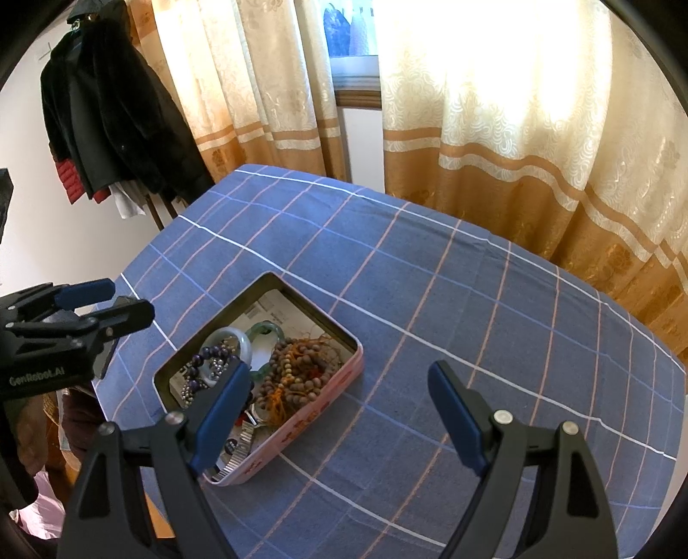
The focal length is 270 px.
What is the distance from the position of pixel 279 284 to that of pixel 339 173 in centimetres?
68.0

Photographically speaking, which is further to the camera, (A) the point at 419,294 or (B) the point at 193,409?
(A) the point at 419,294

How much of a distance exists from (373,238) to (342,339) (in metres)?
0.161

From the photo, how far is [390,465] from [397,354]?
118 millimetres

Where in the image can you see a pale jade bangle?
(241,338)

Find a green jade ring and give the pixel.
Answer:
[267,329]

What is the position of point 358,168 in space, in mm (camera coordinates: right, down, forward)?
(80, -450, 876)

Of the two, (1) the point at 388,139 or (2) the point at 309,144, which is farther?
(2) the point at 309,144

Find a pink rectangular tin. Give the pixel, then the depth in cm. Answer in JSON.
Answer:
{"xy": [327, 394], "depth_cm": 22.5}

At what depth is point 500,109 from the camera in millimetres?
382

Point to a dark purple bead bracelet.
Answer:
(211, 354)

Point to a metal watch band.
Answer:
(241, 443)

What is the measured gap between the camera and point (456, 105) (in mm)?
408

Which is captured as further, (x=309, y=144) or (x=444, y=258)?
(x=309, y=144)

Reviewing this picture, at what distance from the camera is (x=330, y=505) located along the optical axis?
0.615ft

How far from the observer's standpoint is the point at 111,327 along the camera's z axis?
0.104 metres

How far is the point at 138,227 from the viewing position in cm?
112.8

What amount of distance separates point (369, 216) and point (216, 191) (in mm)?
368

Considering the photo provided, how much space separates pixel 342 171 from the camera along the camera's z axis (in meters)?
0.853

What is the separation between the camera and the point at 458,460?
0.640 ft

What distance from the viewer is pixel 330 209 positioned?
414mm

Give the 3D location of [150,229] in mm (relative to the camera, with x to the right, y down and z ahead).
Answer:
(-1075, -366, 1217)
